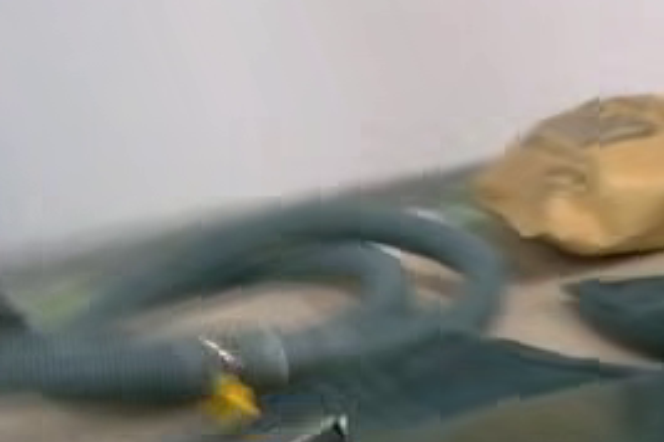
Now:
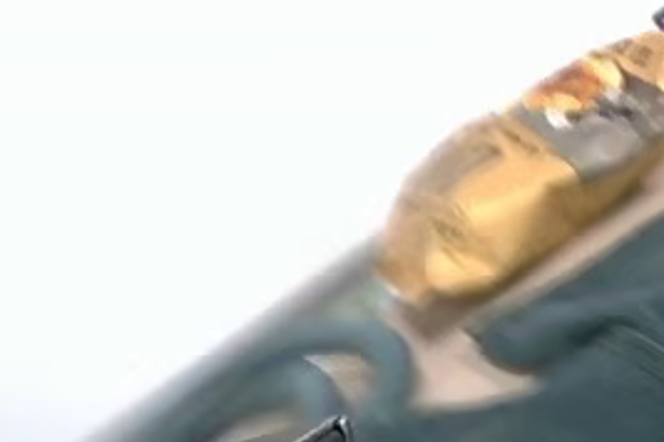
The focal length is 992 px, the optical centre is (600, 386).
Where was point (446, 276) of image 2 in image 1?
[562, 226]
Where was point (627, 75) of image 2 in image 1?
out of view
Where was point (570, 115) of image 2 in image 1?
out of view
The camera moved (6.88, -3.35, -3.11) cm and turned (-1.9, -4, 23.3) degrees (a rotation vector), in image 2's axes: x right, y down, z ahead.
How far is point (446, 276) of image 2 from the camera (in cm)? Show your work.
Match in image 1: (562, 226)
Lens distortion: small
Without the rotation = (562, 226) rotated by (1.9, 4, -23.3) degrees = (562, 208)
Disparity in x = 562 - 446 = 116 px
Pixels from centre = 562 - 600 = -38 px
Depth = (focal length * move right - pixels from centre * move ahead) / disparity = (992 * 6.88 - (-38) * (-3.11)) / 116 = (6824.96 - 118.18) / 116 = 6706.78 / 116 = 57.8 cm
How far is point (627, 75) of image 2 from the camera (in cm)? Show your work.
Match in image 1: out of view, so can't triangulate
Estimated depth ~ 63.7 cm
